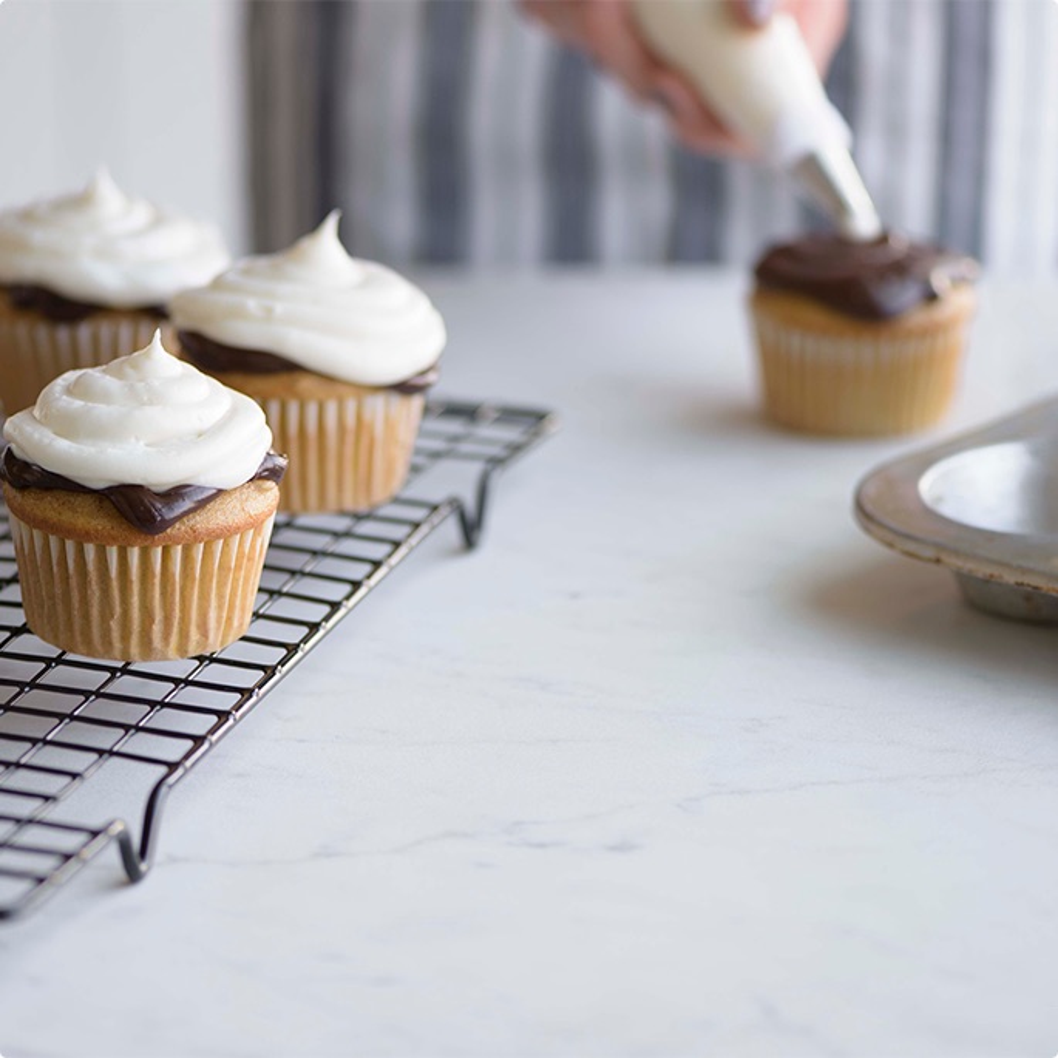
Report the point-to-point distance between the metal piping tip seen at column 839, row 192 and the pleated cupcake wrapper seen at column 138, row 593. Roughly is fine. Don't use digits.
Twelve inches
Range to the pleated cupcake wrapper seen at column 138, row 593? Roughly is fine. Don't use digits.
Twenty-two inches
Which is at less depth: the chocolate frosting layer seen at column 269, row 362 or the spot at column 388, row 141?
The chocolate frosting layer seen at column 269, row 362
